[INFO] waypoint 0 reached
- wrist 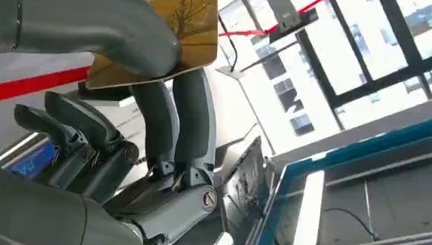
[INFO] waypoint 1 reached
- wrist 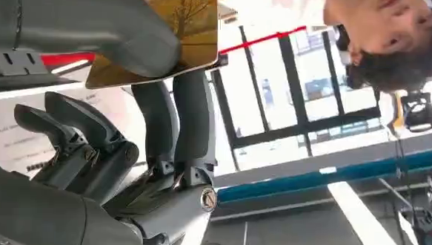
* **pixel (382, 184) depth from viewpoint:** 11.8 feet.
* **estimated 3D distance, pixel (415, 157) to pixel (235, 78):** 8.4 feet.
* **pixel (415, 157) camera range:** 11.2 feet.
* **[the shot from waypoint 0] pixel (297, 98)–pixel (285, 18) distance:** 6.8 feet.
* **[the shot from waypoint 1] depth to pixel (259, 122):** 16.5 feet.
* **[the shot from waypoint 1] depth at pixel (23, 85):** 3.0 feet.
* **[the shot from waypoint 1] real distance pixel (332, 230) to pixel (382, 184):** 2.5 feet.
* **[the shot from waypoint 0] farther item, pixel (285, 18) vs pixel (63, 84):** Pixel (285, 18).
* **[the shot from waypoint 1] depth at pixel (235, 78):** 16.5 feet.
